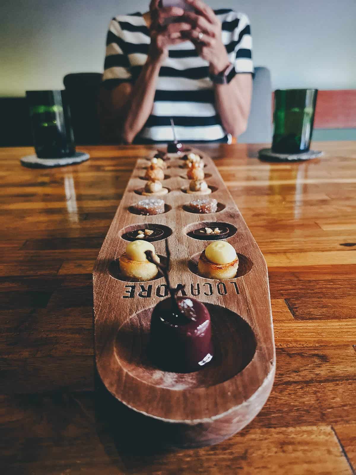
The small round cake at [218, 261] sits 0.386 m from the camera.
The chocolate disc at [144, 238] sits 0.461 m from the camera.
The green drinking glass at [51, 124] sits 0.788 m from the camera.
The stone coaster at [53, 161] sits 0.808 m from the camera.
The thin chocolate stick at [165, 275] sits 0.301 m from the camera.
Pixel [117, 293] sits 0.357 m from the camera.
